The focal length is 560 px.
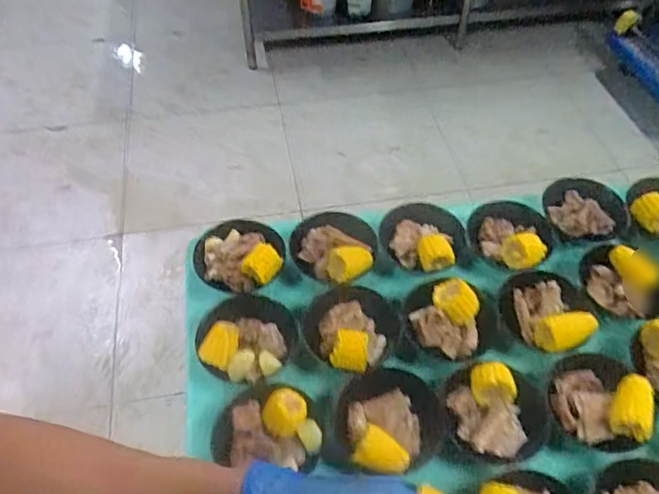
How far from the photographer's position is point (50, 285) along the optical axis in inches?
61.56

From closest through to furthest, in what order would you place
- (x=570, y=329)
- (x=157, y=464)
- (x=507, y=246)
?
(x=157, y=464)
(x=570, y=329)
(x=507, y=246)

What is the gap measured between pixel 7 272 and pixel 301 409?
122.1 cm

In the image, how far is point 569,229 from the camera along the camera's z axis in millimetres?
964

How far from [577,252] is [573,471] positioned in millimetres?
361

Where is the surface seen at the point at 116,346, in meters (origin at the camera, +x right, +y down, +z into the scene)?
(-0.585, 0.272, 1.536)

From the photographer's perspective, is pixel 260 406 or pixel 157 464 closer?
pixel 157 464

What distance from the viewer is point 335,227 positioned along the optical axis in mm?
873

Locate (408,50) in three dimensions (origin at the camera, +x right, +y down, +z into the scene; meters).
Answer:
(0.252, -0.624, 1.776)

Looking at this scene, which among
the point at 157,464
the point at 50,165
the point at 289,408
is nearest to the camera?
the point at 157,464

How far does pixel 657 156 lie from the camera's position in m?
2.164

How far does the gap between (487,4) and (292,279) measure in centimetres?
208.6

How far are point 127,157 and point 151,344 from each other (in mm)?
625

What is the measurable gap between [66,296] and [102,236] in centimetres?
21.4

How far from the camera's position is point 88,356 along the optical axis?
1.483m

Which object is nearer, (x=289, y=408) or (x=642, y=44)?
(x=289, y=408)

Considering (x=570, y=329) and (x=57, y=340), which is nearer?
(x=570, y=329)

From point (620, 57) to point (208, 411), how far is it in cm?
253.1

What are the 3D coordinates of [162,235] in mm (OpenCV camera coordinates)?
(-504, -35, 1696)

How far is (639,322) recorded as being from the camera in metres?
0.817

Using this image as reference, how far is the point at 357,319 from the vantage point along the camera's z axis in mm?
797

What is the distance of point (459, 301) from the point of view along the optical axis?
2.617 feet

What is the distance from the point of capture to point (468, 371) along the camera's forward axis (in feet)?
2.470
